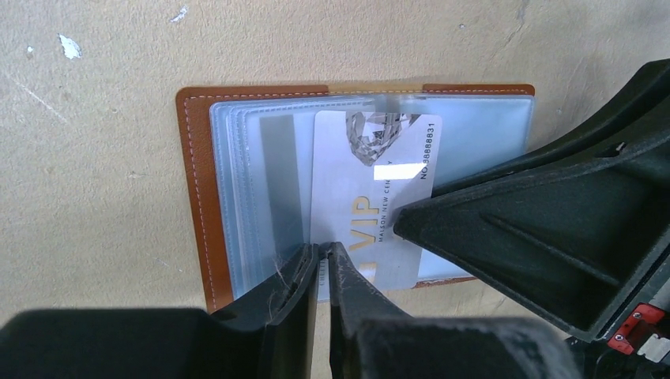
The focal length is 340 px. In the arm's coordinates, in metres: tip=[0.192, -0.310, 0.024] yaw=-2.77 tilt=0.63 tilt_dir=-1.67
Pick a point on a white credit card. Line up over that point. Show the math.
White credit card: pixel (375, 148)
Where the gripper would land: (314, 237)
Error right in the picture ≈ 0.023 m
Error up in the picture ≈ 0.043 m
Picture right, in the arm's axes = (cos(yaw), sin(yaw)) = (cos(-2.77), sin(-2.77)) = (-0.932, -0.363)
Picture up, in the arm's axes = (-sin(yaw), cos(yaw)) = (0.363, -0.932)
Move = error right · picture right + error up · picture up = 0.023 · (-0.932, -0.363) + 0.043 · (0.363, -0.932) = (-0.006, -0.048) m
New position = tip + move = (0.192, -0.310) + (-0.006, -0.048) = (0.186, -0.358) m
Distance to move = √((-0.006)² + (-0.048)²) = 0.048 m
Lined up already (within 0.02 m)? 0.048 ≥ 0.02, so no
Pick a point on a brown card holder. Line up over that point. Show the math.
Brown card holder: pixel (196, 98)
Where the gripper would land: (314, 237)
Error right in the picture ≈ -0.045 m
Error up in the picture ≈ 0.064 m
Picture right, in the arm's axes = (cos(yaw), sin(yaw)) = (cos(-2.77), sin(-2.77)) = (-0.932, -0.363)
Picture up, in the arm's axes = (-sin(yaw), cos(yaw)) = (0.363, -0.932)
Move = error right · picture right + error up · picture up = -0.045 · (-0.932, -0.363) + 0.064 · (0.363, -0.932) = (0.065, -0.043) m
New position = tip + move = (0.192, -0.310) + (0.065, -0.043) = (0.257, -0.353) m
Distance to move = √(0.065² + (-0.043)²) = 0.078 m
Lined up already (within 0.02 m)? 0.078 ≥ 0.02, so no
